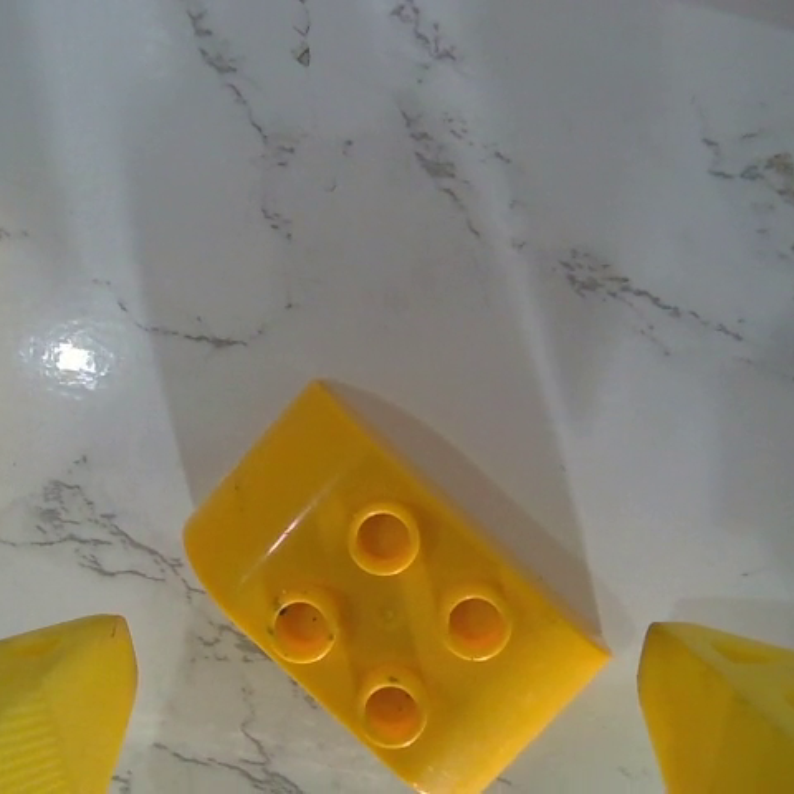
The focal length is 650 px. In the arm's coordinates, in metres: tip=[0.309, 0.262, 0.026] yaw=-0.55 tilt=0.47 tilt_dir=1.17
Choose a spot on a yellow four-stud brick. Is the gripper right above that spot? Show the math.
Yellow four-stud brick: pixel (392, 621)
Going straight down, the gripper lands at: (387, 653)
Error right in the image ≈ 0.000 m
Error up in the image ≈ 0.005 m
Image right, in the arm's axes = (cos(yaw), sin(yaw)) = (cos(-0.55), sin(-0.55)) = (0.853, -0.523)
Image up, in the arm's axes = (-sin(yaw), cos(yaw)) = (0.523, 0.853)
Move = error right · image right + error up · image up = 0.000 · (0.853, -0.523) + 0.005 · (0.523, 0.853) = (0.003, 0.004) m
Goal = tip + move = (0.309, 0.262) + (0.003, 0.004) = (0.312, 0.266) m
Length of the move = √(0.003² + 0.004²) = 0.005 m
Lined up (within 0.02 m)? 0.005 < 0.02, so yes
